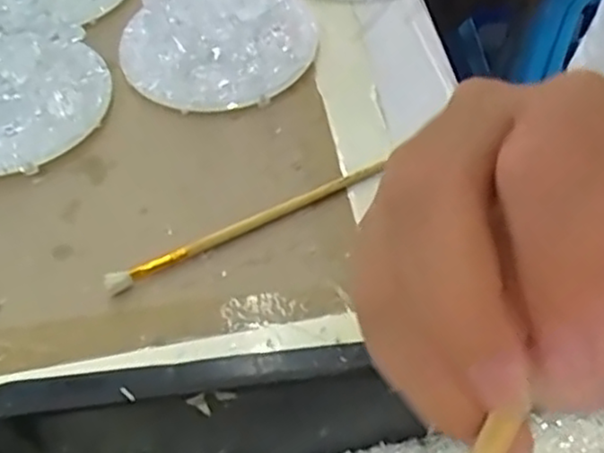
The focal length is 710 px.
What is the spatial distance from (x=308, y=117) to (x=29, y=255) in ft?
0.599

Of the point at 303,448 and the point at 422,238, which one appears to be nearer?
the point at 422,238

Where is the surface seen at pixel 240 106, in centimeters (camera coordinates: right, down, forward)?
(-3.8, -7.5, 44.3)

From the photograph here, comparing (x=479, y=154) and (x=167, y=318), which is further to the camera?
(x=167, y=318)

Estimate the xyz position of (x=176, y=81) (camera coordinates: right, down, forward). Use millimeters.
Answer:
(-79, -91, 444)

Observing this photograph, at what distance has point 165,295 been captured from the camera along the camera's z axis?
0.369 metres

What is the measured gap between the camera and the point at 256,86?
1.458ft

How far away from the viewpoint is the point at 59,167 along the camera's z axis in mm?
420

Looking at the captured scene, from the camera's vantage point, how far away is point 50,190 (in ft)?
1.346

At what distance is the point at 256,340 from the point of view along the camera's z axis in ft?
1.152

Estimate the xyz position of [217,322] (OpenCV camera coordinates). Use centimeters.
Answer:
(-4.3, 4.9, 36.1)

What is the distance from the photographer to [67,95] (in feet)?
1.435

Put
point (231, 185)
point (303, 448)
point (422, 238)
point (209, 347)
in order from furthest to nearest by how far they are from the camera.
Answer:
point (231, 185), point (209, 347), point (303, 448), point (422, 238)

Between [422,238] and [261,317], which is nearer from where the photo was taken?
[422,238]

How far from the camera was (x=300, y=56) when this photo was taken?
46.0 cm

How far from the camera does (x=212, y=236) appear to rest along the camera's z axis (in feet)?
1.244

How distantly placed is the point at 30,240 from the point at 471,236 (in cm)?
31.2

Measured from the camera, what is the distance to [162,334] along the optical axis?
0.359 m

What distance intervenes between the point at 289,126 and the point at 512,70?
28.78 inches

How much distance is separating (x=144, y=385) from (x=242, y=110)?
0.239 m

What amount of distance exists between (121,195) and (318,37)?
0.558 ft

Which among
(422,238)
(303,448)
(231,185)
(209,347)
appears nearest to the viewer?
(422,238)

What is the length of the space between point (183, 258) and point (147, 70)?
0.145 metres
